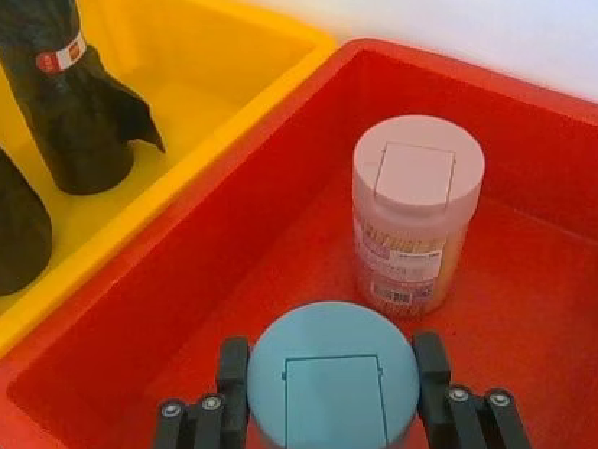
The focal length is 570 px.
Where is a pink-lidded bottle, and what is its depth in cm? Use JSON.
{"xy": [415, 211], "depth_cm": 20.4}
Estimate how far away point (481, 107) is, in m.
0.270
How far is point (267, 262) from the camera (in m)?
0.287
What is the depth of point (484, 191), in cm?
30.3
